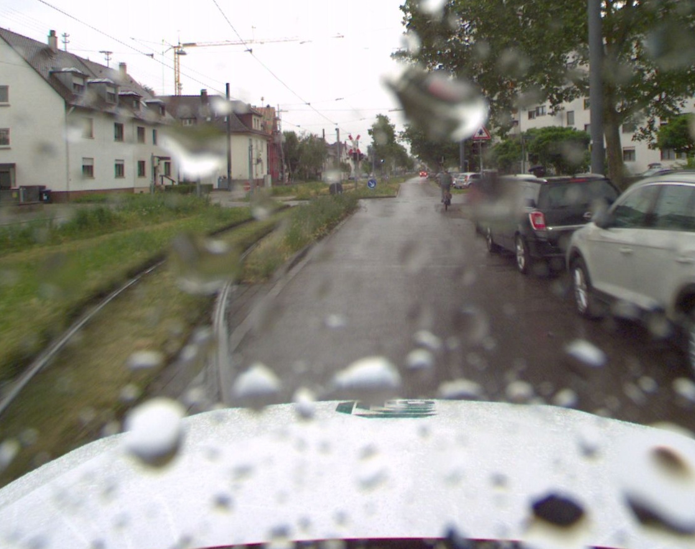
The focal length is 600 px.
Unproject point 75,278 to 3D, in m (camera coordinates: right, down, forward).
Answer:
(-3.89, 0.00, 9.01)

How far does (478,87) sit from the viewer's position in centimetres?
2501

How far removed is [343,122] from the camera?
1516 inches

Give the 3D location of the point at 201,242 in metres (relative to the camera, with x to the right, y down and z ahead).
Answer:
(-3.25, -0.78, 13.82)

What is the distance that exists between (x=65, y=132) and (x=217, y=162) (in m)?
32.8

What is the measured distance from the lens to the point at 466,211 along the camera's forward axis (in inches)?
909

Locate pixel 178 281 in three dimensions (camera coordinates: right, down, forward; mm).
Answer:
(-2345, 46, 8723)

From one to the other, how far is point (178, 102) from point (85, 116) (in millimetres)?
35545

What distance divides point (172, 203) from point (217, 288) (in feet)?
56.6

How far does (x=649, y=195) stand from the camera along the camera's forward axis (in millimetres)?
4851

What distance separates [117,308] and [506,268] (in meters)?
5.63

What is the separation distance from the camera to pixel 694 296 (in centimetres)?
429

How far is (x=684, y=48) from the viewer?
2253 cm

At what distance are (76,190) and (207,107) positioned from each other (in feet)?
120

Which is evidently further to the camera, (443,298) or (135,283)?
(135,283)

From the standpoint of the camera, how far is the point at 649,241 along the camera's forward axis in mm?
4711

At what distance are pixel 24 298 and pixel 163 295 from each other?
152cm

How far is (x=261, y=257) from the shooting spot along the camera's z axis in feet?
35.7

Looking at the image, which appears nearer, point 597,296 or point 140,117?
point 597,296

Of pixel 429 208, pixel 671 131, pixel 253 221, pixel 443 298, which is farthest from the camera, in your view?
pixel 671 131

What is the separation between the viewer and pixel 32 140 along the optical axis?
3884 cm

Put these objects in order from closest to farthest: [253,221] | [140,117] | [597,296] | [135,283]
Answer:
1. [597,296]
2. [135,283]
3. [253,221]
4. [140,117]
